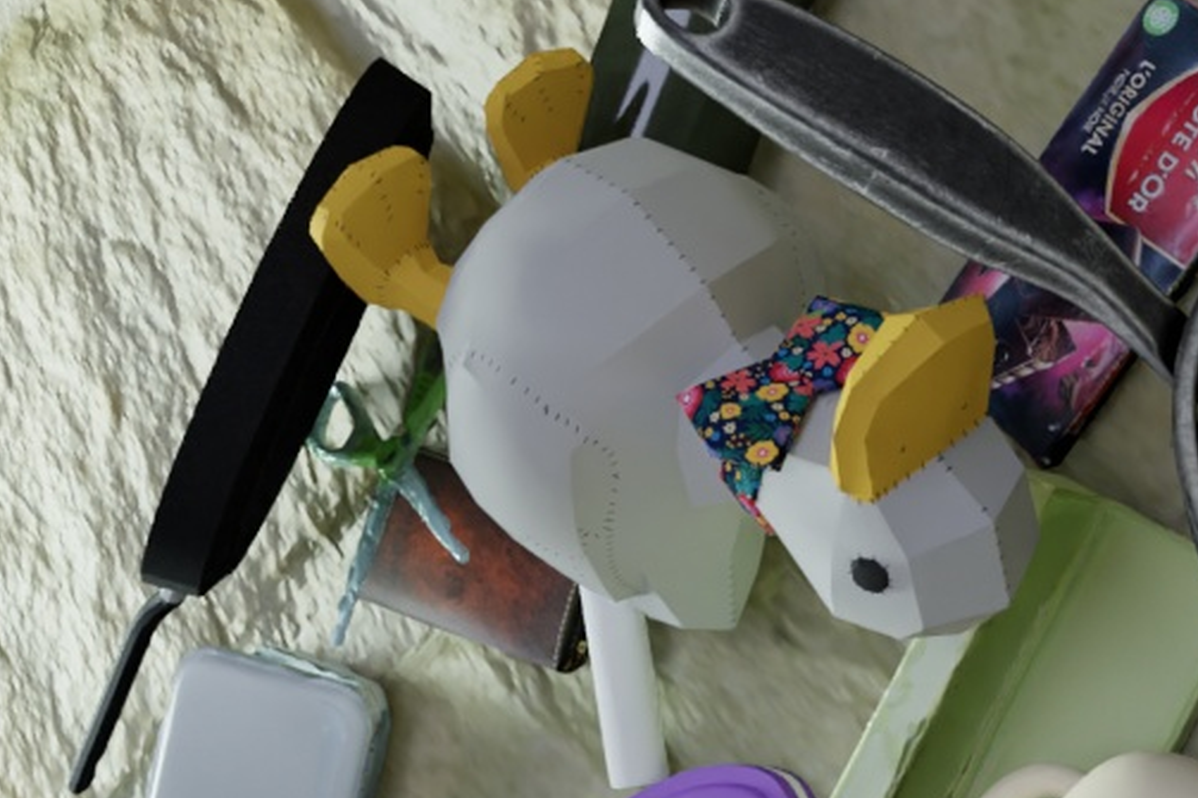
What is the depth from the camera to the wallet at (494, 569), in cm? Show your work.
Edge pixels: (367, 565), (584, 650)
Actual size across the line of sight ≈ 9.7 cm
Apparent size = √((584 - 367)² + (650 - 565)²) = 233 px
Focal length ≈ 2190 px
Depth = focal length · actual size / apparent size = 2190 · 9.7 / 233 = 91.2 cm
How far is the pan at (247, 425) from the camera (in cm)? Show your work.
Edge pixels: (410, 77), (80, 792)
Actual size across the line of sight ≈ 32.2 cm
Apparent size = √((410 - 80)² + (792 - 77)²) = 787 px
Depth = focal length · actual size / apparent size = 2190 · 32.2 / 787 = 89.6 cm
